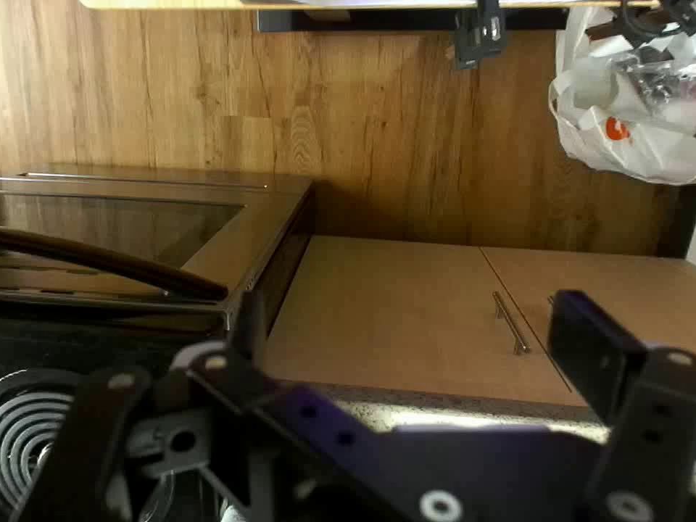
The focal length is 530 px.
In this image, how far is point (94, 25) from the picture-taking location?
1.234m

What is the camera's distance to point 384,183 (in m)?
1.304

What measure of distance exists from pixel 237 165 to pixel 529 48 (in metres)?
0.719

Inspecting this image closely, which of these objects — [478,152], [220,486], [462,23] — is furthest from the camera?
[478,152]

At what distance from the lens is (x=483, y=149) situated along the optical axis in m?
1.269

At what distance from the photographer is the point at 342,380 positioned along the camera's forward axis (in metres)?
0.679

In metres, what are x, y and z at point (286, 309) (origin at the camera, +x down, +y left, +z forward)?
(0.082, 0.103, 0.883)

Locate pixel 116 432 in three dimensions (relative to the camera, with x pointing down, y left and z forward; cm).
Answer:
(3.0, 4.0, 9.0)

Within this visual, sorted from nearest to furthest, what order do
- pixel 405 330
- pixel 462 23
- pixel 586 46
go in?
1. pixel 462 23
2. pixel 405 330
3. pixel 586 46

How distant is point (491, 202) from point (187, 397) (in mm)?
1266

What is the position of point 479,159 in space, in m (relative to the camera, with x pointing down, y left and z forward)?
(-0.240, -0.307, 1.276)

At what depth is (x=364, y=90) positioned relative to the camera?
48.92 inches

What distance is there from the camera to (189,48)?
4.055 feet

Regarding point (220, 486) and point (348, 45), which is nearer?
point (220, 486)

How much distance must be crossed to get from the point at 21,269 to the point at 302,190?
674 mm

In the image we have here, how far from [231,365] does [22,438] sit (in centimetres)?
58.6

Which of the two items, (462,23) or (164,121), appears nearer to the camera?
(462,23)

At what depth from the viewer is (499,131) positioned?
4.117 feet

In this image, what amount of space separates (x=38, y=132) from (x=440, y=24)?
3.344 feet

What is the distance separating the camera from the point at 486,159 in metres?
1.276

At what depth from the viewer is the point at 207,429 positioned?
0.368 feet

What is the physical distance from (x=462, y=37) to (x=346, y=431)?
540mm

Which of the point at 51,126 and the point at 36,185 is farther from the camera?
the point at 51,126
